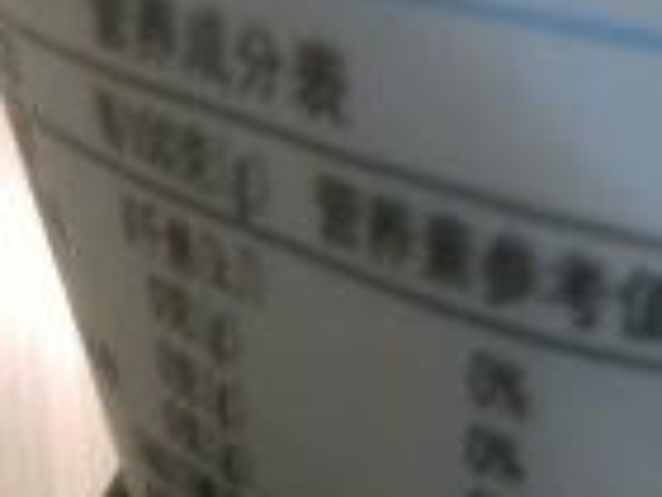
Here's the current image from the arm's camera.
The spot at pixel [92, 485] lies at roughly 25.2cm from the camera.
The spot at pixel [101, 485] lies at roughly 25.6cm from the camera.
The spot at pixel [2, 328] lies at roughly 22.4cm from the camera.
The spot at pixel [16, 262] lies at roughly 23.3cm from the camera.
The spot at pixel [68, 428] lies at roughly 24.4cm from the camera.
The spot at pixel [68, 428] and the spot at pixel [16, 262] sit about 4.1cm from each other.
